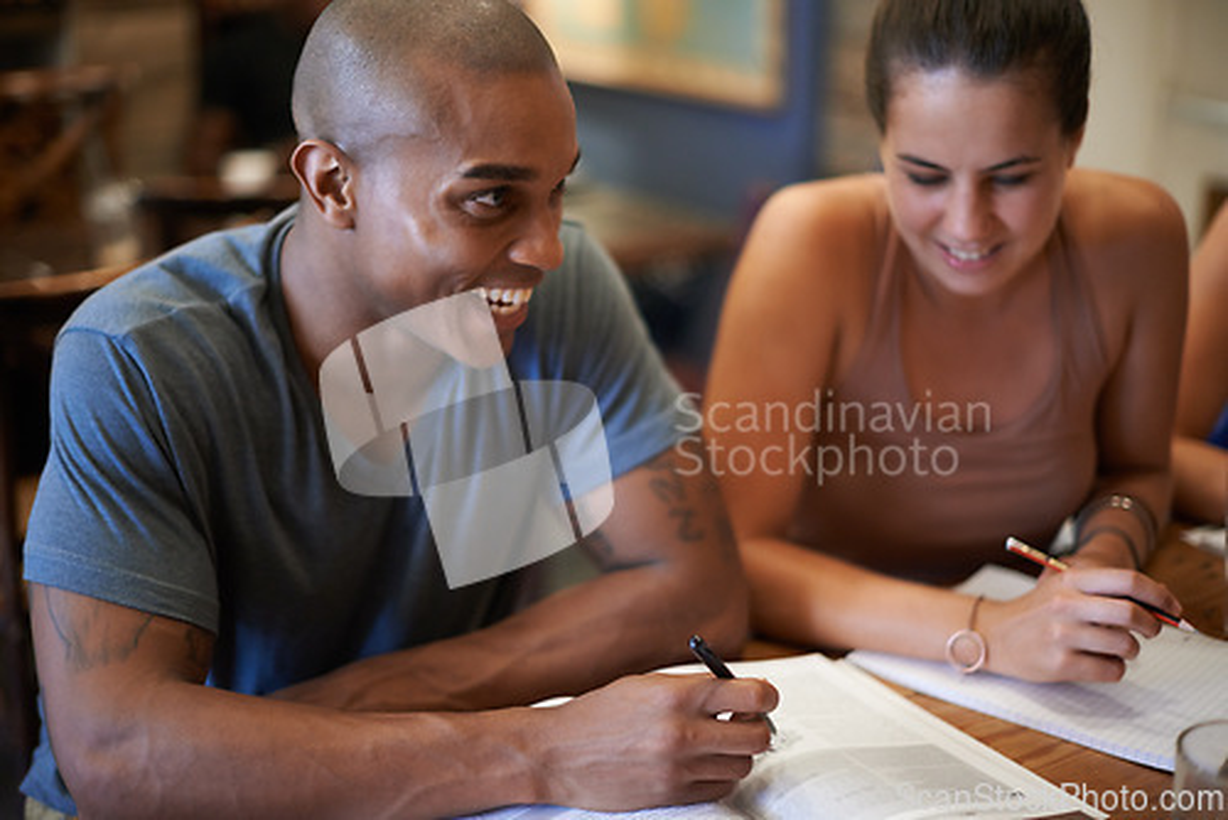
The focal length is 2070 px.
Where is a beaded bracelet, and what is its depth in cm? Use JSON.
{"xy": [1128, 509], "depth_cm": 178.3}
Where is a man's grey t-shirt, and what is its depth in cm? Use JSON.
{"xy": [259, 465], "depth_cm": 152.7}
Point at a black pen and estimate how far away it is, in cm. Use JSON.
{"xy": [718, 666], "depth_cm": 142.0}
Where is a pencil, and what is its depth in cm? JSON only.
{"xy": [1062, 565], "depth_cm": 158.7}
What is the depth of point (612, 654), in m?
1.584
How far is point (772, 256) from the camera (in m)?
1.809
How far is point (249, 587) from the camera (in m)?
1.554
